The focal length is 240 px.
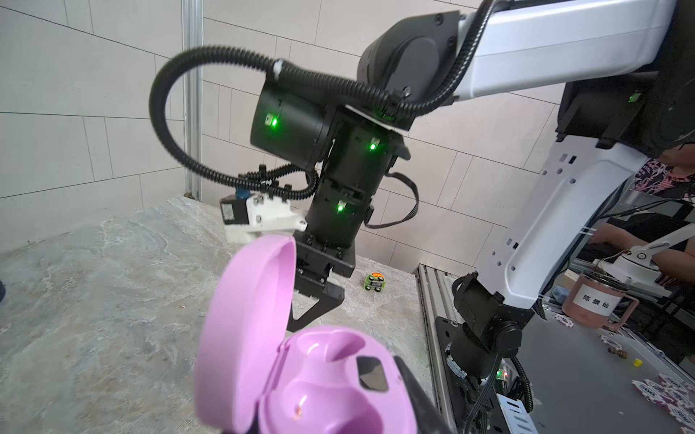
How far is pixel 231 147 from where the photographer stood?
711 millimetres

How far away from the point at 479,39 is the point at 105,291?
547 millimetres

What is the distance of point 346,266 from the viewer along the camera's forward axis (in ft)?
0.736

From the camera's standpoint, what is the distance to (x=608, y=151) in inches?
9.17

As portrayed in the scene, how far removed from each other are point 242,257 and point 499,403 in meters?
0.471

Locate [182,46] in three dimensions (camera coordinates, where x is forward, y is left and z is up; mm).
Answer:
(612, 385, 436)

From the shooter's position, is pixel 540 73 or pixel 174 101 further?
pixel 174 101

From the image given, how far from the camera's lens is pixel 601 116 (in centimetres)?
23.9

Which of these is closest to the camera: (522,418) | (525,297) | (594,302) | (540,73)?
(540,73)

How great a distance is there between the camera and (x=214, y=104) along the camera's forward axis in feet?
2.217

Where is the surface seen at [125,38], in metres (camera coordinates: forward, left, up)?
(0.492, 0.426, 0.366)

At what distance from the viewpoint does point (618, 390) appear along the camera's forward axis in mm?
449

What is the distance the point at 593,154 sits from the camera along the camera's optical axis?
240 millimetres

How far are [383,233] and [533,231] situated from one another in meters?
0.433

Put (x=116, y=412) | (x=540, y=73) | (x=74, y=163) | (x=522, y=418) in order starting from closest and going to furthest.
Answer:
(x=540, y=73) < (x=116, y=412) < (x=522, y=418) < (x=74, y=163)

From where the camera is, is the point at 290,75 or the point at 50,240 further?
the point at 50,240

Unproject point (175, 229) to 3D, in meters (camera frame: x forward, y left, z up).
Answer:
(0.565, 0.372, 0.003)

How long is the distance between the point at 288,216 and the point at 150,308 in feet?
0.959

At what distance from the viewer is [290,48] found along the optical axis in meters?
0.588

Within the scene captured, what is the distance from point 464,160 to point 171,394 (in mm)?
682

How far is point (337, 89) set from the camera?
0.579ft

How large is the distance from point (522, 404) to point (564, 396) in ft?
0.320

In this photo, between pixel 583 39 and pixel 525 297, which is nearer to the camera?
pixel 583 39
